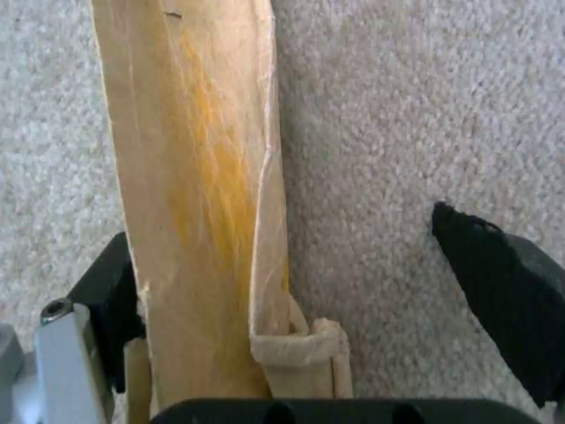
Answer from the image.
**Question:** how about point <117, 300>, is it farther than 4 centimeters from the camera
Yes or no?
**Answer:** Yes

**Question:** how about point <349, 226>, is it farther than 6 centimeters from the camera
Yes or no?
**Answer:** Yes

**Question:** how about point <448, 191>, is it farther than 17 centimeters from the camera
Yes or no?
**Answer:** No

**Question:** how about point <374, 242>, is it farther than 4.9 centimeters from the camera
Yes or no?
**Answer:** Yes

